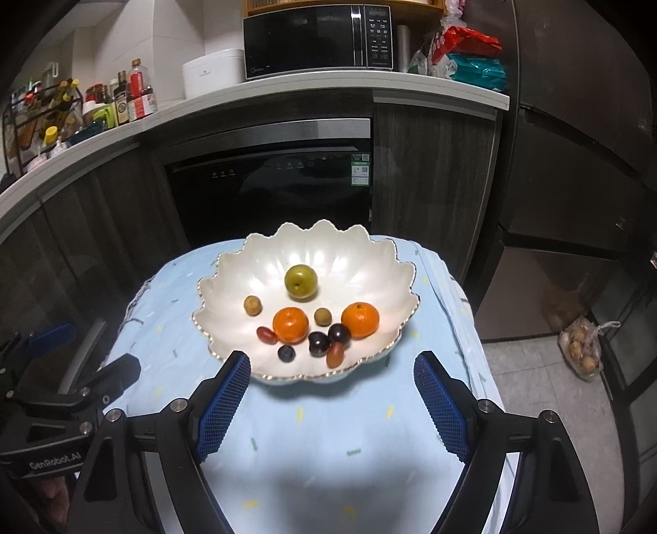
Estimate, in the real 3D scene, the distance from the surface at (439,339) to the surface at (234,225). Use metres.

Approx. 0.636 m

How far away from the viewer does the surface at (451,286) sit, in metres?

Approx. 0.379 m

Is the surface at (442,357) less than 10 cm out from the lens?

No

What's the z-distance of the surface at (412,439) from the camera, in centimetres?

Approx. 21.1 cm

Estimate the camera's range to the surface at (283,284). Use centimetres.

Approx. 39.5 cm

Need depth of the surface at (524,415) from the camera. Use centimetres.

Approx. 58.7 cm

